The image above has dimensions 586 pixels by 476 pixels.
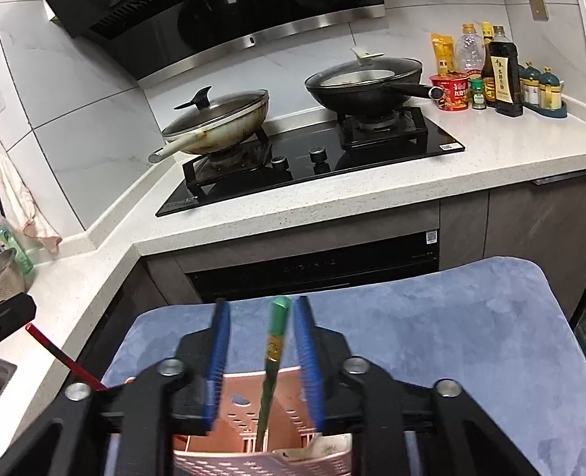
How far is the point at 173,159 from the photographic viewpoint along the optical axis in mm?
1131

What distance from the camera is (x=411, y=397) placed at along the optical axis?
0.235 ft

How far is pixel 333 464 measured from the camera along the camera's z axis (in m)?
0.19

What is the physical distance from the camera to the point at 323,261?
66.9 centimetres

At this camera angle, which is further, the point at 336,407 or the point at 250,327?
the point at 250,327

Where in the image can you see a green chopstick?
(273, 361)

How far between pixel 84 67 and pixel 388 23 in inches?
38.93

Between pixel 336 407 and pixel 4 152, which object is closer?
pixel 336 407

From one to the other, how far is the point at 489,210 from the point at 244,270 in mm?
563

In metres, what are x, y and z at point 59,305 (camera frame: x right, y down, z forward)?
(-0.490, 0.148, 0.506)

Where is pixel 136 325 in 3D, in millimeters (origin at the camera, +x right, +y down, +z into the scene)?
(-282, 161, 495)

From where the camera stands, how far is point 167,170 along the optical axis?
1.07 meters

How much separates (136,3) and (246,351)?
91.1 centimetres

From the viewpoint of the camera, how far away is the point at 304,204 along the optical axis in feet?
1.90

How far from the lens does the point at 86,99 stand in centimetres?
68.5

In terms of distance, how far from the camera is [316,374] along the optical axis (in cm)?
8.0

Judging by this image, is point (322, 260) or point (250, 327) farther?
point (322, 260)

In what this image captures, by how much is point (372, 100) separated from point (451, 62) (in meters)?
0.50
